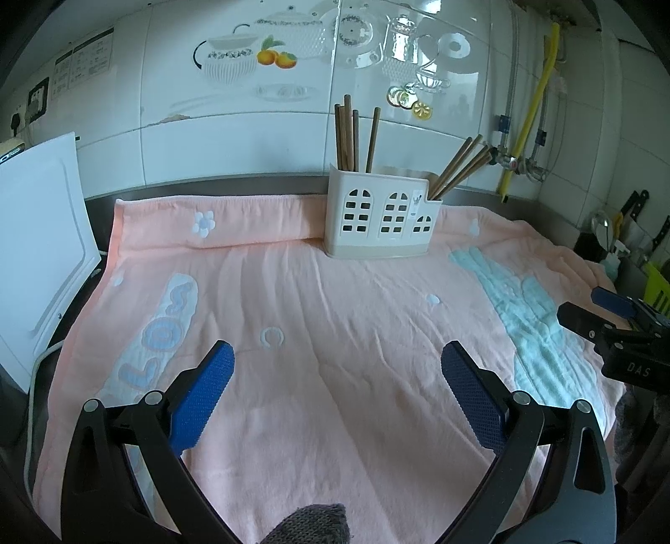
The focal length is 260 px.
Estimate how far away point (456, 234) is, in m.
0.532
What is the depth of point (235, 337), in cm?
26.3
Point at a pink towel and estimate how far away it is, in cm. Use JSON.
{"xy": [338, 405], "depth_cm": 21.2}
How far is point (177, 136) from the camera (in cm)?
32.7
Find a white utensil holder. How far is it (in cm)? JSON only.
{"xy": [380, 214], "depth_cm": 39.0}
